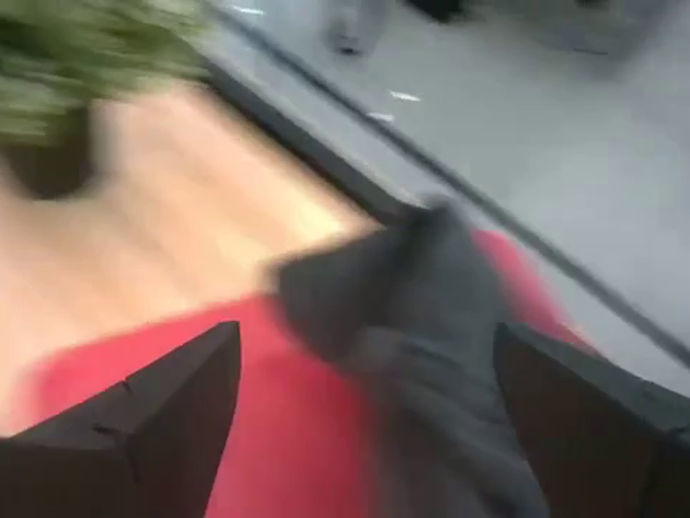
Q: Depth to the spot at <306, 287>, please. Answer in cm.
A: about 20.2 cm
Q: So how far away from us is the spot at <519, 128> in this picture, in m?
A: about 1.878 m
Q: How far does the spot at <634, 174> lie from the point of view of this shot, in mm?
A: about 1912 mm
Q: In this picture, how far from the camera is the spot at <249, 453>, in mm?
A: about 240 mm
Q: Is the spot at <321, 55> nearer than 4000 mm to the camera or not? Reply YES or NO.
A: YES
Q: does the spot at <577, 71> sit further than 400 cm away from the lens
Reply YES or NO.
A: NO
